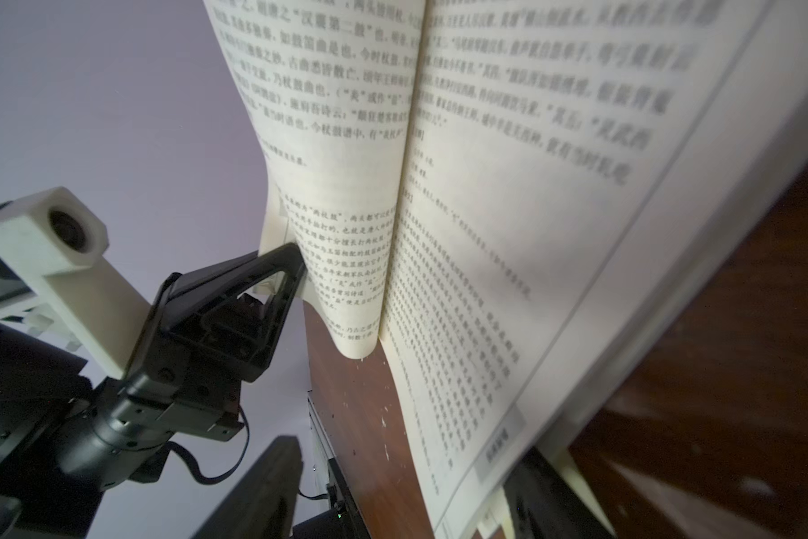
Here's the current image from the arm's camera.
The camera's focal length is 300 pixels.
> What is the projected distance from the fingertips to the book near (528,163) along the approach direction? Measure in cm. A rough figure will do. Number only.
3
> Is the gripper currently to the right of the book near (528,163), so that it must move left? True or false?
False
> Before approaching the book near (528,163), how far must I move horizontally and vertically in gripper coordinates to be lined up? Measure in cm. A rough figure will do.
4 right, 7 up
